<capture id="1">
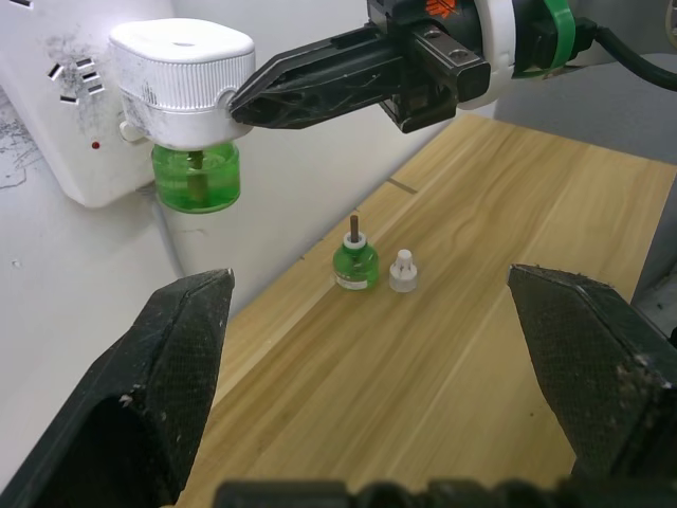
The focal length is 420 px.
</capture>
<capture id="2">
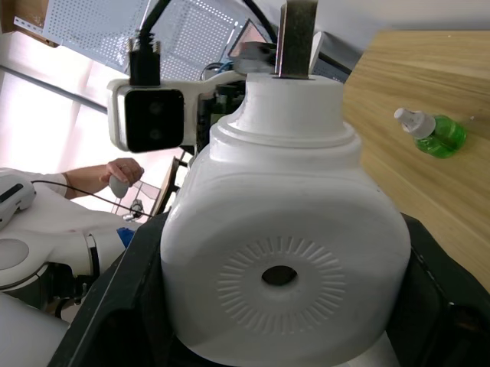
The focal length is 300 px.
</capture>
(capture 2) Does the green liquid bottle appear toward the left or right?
right
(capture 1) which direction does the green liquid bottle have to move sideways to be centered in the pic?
right
